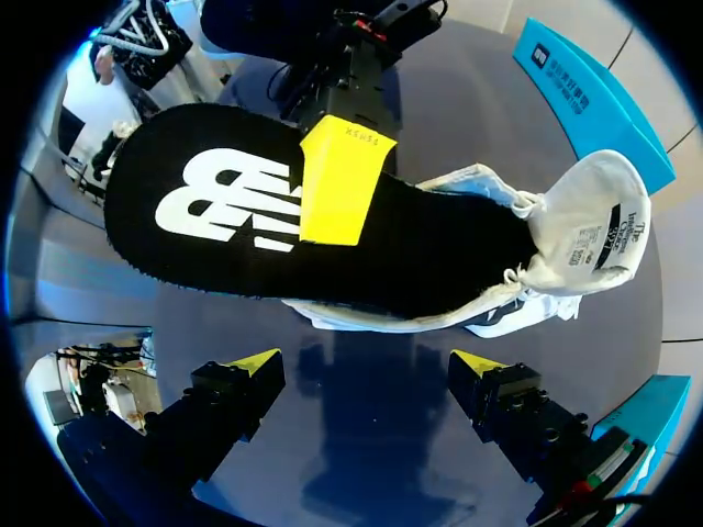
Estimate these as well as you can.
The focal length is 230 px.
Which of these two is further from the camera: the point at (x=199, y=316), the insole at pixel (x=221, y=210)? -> point at (x=199, y=316)
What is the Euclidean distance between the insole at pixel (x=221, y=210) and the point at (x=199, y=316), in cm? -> 22.9
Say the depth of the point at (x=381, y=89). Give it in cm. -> 6.5
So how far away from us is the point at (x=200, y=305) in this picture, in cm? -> 21.4
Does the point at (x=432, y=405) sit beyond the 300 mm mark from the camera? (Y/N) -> N.
